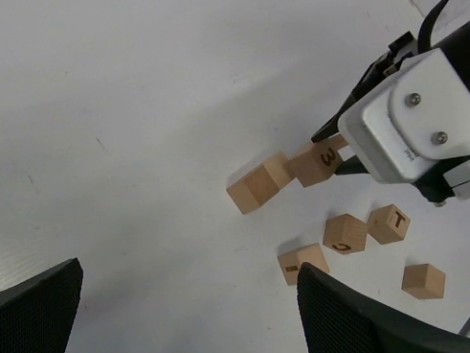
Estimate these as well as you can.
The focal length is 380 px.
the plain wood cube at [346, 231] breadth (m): 0.040
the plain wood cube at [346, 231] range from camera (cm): 37.0
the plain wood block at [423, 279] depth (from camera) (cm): 40.4
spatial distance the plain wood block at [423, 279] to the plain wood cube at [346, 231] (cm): 11.6
